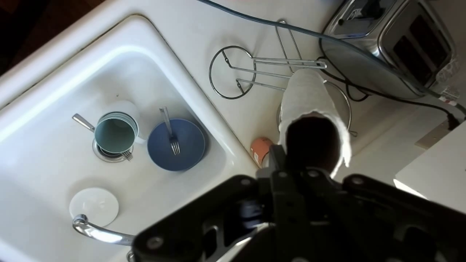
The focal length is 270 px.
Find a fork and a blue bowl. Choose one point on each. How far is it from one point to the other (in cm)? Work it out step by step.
Fork: pixel (173, 140), depth ≈ 82.4 cm
Blue bowl: pixel (190, 135), depth ≈ 81.9 cm
Difference in the image plane ≈ 5.4 cm
Depth difference = 82.4 − 81.9 = 0.5 cm
Straight-line distance = √(difference in the image plane² + depth difference²) = √(5.4² + 0.5²) = 5.4 cm
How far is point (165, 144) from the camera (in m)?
0.82
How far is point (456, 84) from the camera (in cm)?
60.4
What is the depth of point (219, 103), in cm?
67.6
